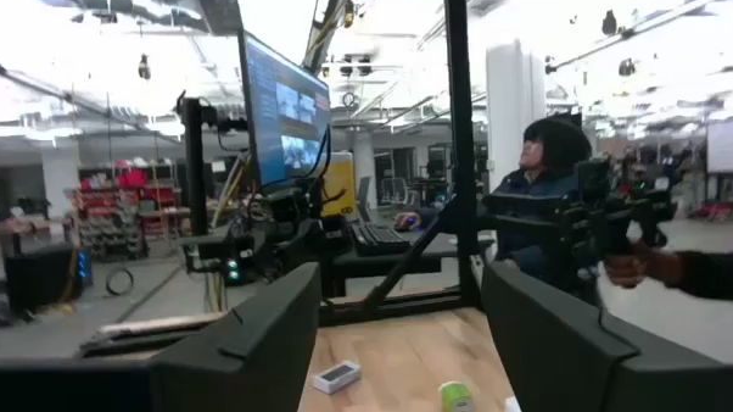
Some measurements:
Query: Estimate how far from the lens the surface at [55, 76] is.
Result: 4.20 meters
Query: What margin of depth does the surface at [609, 45] have over the surface at [368, 316]?
Result: 3.76 meters
Query: Check whether the distance from the camera to the surface at [715, 31] exceeds 7.6 meters. Write 1 for yes and 0 for no.
Result: 0
Query: Estimate the true distance between the surface at [1, 85] and the surface at [715, 31].
Result: 7.73 meters
Query: How far off is the surface at [609, 45] from the surface at [55, 76]?
Result: 6.19 meters
